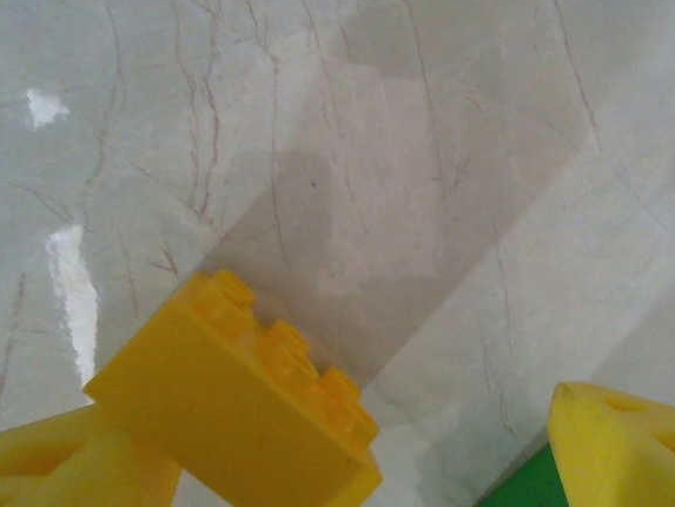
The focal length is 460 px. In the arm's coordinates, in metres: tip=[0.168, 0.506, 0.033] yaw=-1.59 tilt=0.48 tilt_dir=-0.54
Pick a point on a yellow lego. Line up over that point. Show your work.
Yellow lego: pixel (237, 410)
Where the gripper would land: (368, 409)
Offset right in the image ≈ -0.025 m
Offset up in the image ≈ 0.007 m
Image right, in the arm's axes = (cos(yaw), sin(yaw)) = (cos(-1.59), sin(-1.59)) = (-0.019, -1.000)
Image up, in the arm's axes = (-sin(yaw), cos(yaw)) = (1.000, -0.019)
Move = offset right * image right + offset up * image up = -0.025 * (-0.019, -1.000) + 0.007 * (1.000, -0.019) = (0.007, 0.025) m
New position = tip + move = (0.168, 0.506) + (0.007, 0.025) = (0.175, 0.531) m
Distance to move = sqrt(0.007^2 + 0.025^2) = 0.026 m
Lined up before the move (within 0.02 m)? 0.026 >= 0.02, so no
